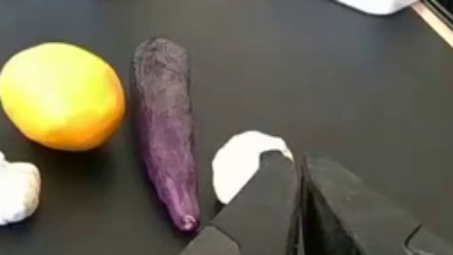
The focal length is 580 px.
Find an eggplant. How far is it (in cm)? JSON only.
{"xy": [161, 69], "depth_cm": 36.4}
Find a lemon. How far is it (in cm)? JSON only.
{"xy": [59, 85], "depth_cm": 30.9}
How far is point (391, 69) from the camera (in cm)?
49.0
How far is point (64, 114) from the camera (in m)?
0.306
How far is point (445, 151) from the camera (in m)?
0.388
